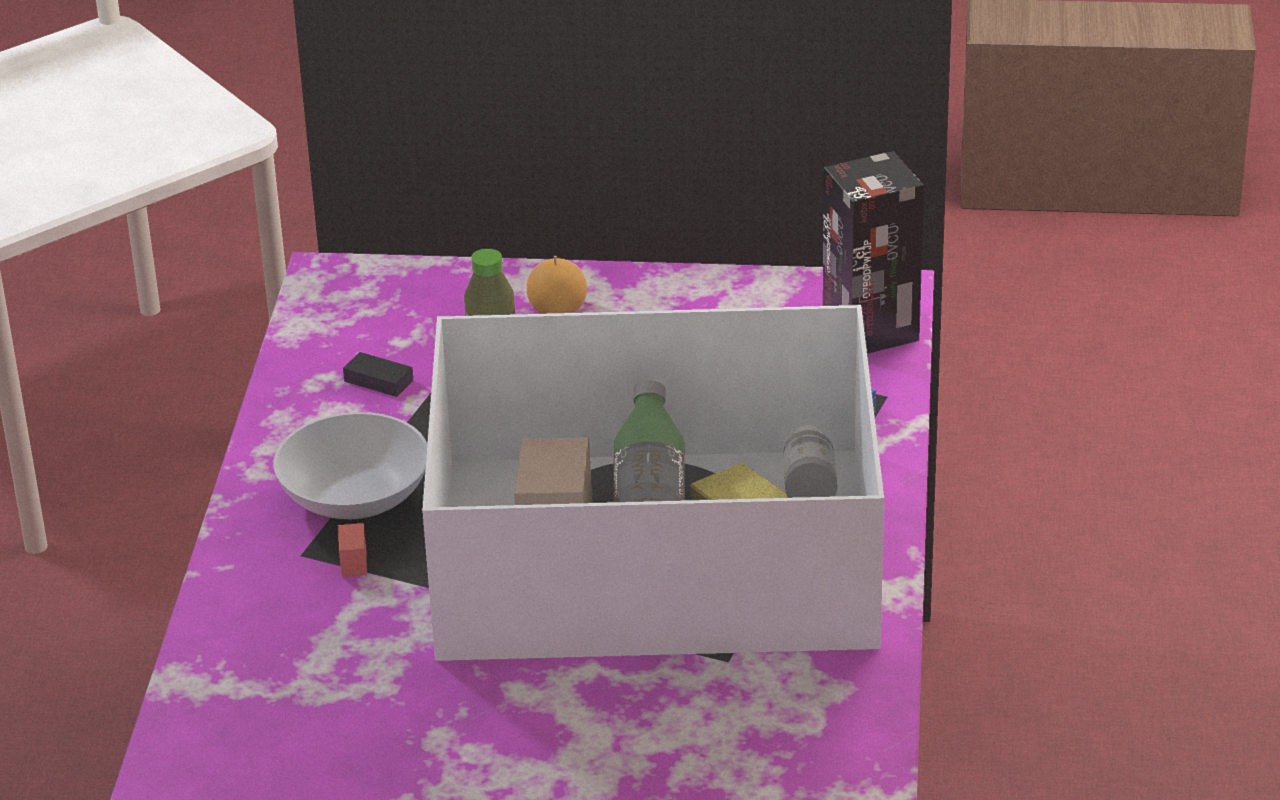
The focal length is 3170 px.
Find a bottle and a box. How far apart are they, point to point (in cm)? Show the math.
Bottle: pixel (809, 464), depth ~ 289.3 cm
Box: pixel (875, 246), depth ~ 314.7 cm
Offset across the image ~ 22.6 cm
Depth offset = 314.7 - 289.3 = 25.4 cm
Distance = sqrt(offset across the image**2 + depth offset**2) = sqrt(22.6**2 + 25.4**2) = 34.0 cm
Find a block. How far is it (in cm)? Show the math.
Pixel: (352, 550)
Edge pixels: (350, 524), (354, 575)
Size in pixels = sqrt((354 - 350)**2 + (575 - 524)**2) = 51 px
Real size ~ 4.8 cm
Distance from the camera = focal length * real size / size in pixels = 3170 * 4.8 / 51 = 298.4 cm
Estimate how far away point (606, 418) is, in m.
3.057
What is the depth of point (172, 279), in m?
4.494
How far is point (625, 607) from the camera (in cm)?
281.3
